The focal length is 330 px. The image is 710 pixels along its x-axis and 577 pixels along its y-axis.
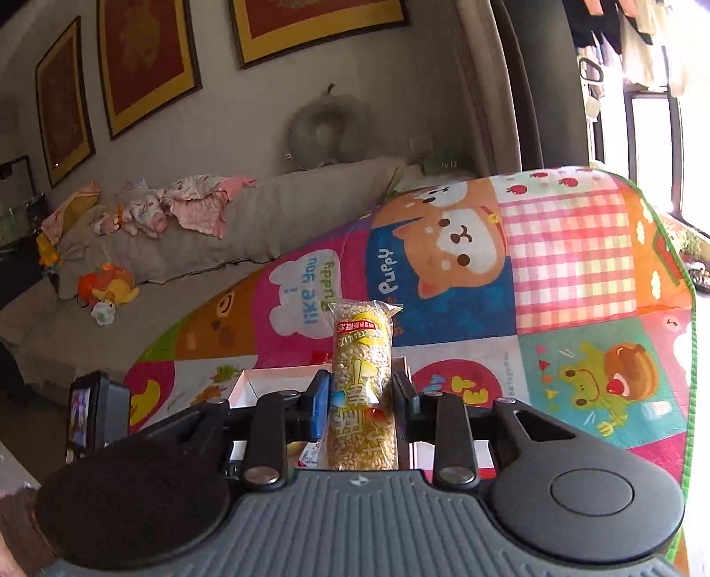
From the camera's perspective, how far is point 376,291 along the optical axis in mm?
459

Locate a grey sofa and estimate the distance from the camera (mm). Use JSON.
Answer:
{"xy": [249, 222], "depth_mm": 1129}

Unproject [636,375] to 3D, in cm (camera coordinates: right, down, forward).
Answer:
(33.9, 9.3, 29.3)

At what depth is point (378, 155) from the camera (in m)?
1.115

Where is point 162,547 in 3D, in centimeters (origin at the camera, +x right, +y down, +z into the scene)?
(-3.0, 3.8, 3.3)

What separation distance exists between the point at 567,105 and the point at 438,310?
83.2cm

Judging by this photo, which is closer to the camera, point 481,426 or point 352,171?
point 481,426

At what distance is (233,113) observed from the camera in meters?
1.157

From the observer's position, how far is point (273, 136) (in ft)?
3.841

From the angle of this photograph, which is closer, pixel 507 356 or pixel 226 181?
pixel 507 356

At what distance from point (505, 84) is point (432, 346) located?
2.020 ft

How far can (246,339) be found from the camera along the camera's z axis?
52.3cm

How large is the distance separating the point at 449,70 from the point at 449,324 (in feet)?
3.379

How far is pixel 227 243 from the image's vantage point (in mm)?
1182

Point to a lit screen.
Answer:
(81, 411)

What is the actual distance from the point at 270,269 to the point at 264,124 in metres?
0.920

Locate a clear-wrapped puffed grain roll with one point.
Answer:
(362, 355)

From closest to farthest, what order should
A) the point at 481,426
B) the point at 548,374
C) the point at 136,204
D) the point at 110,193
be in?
1. the point at 481,426
2. the point at 548,374
3. the point at 136,204
4. the point at 110,193

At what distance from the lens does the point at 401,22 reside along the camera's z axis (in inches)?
35.03

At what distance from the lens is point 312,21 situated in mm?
929
